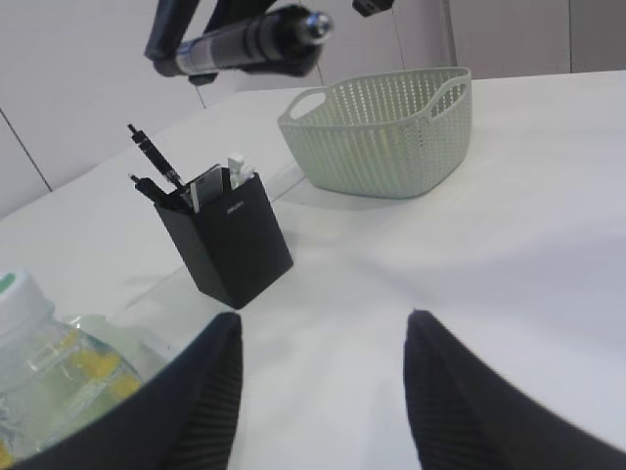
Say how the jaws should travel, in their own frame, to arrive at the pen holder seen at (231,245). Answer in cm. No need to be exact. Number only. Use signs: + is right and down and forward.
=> (-8, 10, 28)
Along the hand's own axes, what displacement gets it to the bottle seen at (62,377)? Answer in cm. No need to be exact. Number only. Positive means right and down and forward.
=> (-10, 6, 6)
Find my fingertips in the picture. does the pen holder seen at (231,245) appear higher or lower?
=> Higher
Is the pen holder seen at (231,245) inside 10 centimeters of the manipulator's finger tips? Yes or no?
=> No
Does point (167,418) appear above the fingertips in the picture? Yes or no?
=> No
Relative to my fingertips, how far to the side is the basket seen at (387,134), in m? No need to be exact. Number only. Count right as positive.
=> 0.07
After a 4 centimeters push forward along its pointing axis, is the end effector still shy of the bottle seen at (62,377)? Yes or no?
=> Yes
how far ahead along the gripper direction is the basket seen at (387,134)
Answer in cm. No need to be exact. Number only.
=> 37
